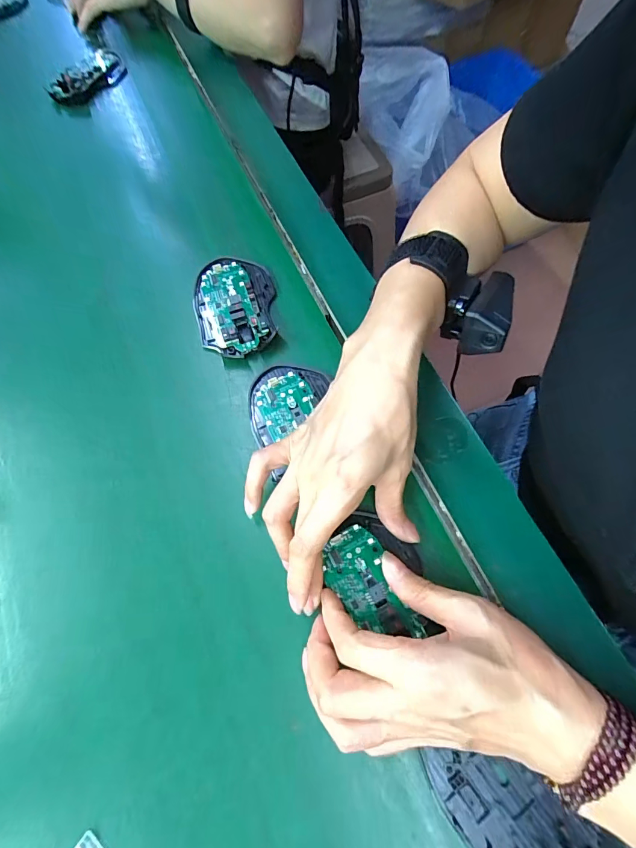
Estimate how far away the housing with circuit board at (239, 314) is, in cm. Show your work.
Opposite edges: (234, 258), (234, 359)
Actual size ≈ 9.1 cm
Size in pixels = 359 - 258 = 101 px
Focal length ≈ 380 px
Depth = focal length * actual size / size in pixels = 380 * 9.1 / 101 = 34.2 cm
